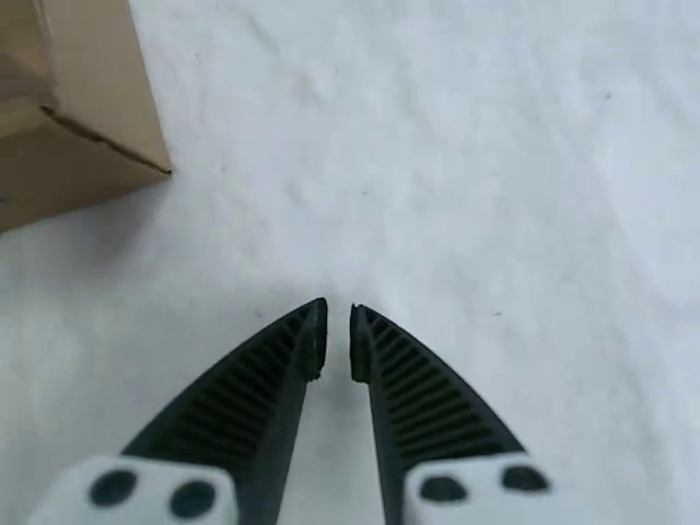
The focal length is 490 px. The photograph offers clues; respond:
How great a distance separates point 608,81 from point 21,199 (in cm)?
17.5

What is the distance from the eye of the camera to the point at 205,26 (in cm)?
16.2

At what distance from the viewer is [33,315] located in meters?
0.16

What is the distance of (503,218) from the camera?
147mm

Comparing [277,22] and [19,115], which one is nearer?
[19,115]

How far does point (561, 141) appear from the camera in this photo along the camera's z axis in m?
0.15

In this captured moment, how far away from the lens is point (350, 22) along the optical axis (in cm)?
15.8

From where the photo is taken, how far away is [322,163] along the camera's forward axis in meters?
0.15

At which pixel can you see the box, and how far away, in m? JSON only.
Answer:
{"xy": [93, 125], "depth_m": 0.117}

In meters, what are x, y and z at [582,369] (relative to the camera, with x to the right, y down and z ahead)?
(0.064, 0.030, 0.141)

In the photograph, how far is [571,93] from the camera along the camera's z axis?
149 millimetres

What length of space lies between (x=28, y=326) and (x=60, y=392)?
24mm

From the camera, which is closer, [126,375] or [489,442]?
[489,442]

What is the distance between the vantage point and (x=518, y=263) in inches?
5.74

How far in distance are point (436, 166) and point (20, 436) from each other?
0.518ft

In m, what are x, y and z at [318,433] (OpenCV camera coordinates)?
(-0.012, 0.051, 0.148)
